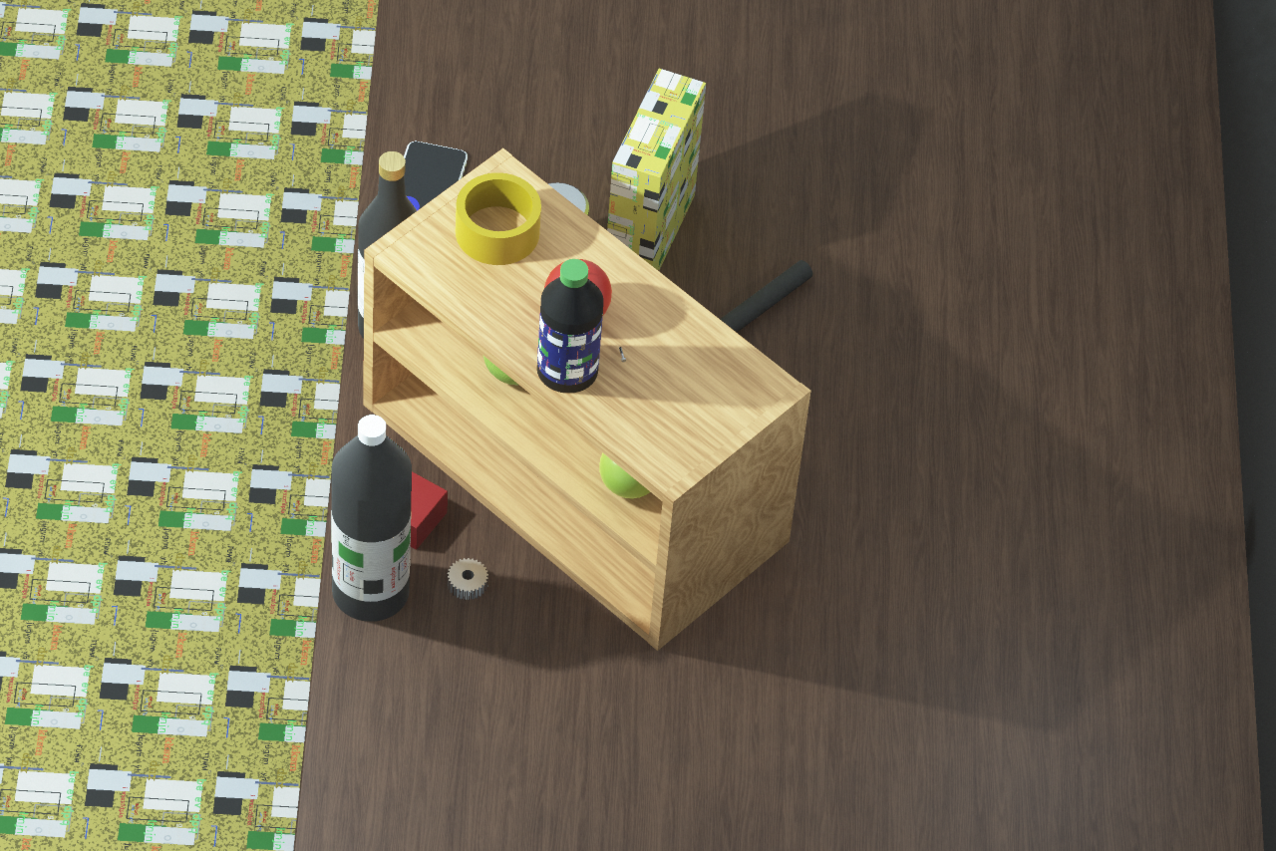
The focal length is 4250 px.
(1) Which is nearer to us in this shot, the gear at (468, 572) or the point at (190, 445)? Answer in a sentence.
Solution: The gear at (468, 572) and the point at (190, 445) differ in depth, and the closer of them is the gear at (468, 572).
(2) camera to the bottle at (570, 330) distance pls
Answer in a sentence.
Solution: Seen from the camera, the bottle at (570, 330) lies at a depth of 457 centimeters.
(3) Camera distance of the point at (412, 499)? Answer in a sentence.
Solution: The camera sees the point at (412, 499) at a depth of 486 centimeters.
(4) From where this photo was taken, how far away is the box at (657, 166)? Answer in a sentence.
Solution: The z-distance from the camera to the box at (657, 166) is 497 centimeters.
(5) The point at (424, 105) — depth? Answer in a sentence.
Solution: From the lens, the point at (424, 105) is about 528 centimeters away.
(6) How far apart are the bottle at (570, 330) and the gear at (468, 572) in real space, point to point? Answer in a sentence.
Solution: The Euclidean distance from the bottle at (570, 330) to the gear at (468, 572) measures 40 centimeters.
